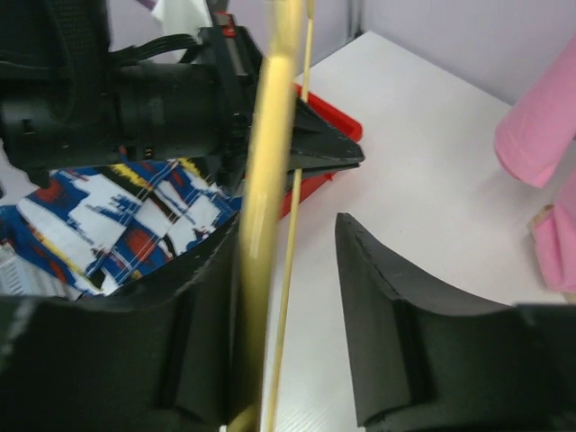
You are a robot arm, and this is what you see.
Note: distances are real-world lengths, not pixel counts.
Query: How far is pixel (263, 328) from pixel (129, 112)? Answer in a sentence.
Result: It's about 13.2cm.
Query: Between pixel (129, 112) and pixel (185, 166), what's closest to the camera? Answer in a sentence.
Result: Pixel (129, 112) is closer to the camera.
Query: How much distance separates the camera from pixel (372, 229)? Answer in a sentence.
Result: I'd estimate 49.6cm.
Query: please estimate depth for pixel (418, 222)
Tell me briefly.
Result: Approximately 49.1cm.
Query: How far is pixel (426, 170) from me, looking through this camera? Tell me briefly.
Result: 53.7cm.
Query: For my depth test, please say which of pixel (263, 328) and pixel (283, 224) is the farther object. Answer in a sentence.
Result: Pixel (283, 224) is the more distant one.
